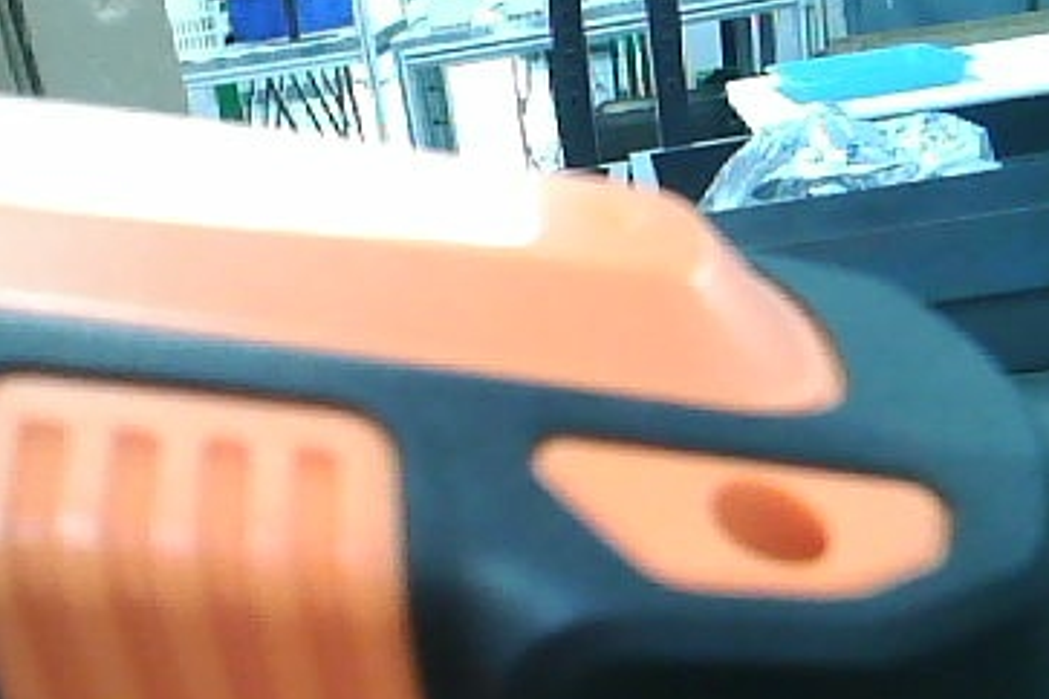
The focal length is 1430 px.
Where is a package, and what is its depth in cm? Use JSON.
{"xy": [813, 154], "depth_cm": 143.8}
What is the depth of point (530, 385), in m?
0.070
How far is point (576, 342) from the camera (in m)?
0.074
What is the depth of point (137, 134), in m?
0.092
